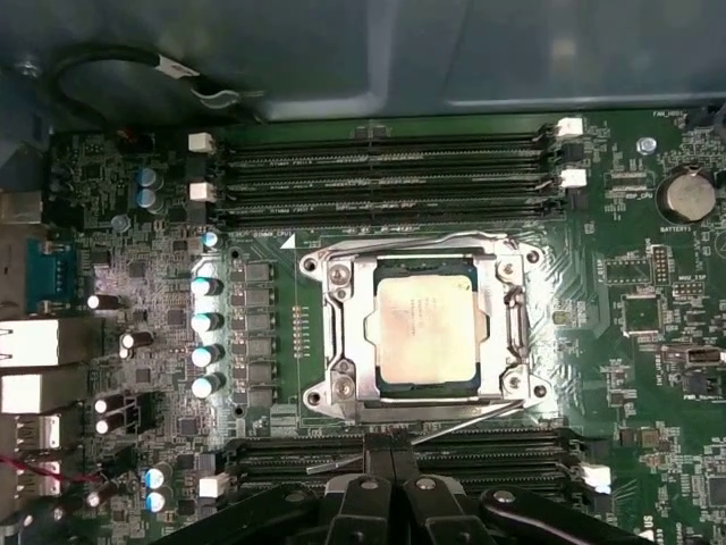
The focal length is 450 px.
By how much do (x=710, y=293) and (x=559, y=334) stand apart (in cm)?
6.7

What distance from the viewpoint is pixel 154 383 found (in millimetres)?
189

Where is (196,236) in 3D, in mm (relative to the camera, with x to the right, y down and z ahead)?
(-70, -17, 192)

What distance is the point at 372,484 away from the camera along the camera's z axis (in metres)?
0.11

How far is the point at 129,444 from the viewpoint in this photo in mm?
187

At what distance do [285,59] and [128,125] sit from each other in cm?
8.2

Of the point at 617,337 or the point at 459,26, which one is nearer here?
the point at 459,26

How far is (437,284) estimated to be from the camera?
18.2 centimetres

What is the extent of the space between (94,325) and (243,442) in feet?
0.26

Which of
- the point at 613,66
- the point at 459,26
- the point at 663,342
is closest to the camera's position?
the point at 459,26

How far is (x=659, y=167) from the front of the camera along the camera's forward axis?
0.19 m

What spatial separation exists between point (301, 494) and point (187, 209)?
0.13m

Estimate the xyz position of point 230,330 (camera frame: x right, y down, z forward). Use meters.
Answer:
(-0.055, 0.023, 0.189)

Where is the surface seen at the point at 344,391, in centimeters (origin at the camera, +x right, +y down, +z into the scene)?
(-0.7, 4.6, 18.3)

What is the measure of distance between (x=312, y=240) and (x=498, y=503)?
0.12 metres

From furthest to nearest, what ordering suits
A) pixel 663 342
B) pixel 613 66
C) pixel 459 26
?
pixel 663 342, pixel 613 66, pixel 459 26

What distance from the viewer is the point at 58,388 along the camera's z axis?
0.561 feet

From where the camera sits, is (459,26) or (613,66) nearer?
(459,26)

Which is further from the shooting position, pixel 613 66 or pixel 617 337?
pixel 617 337

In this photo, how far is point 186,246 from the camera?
0.629ft

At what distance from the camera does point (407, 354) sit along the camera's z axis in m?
0.18

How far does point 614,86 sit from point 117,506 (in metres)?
0.27

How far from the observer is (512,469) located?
0.18 m
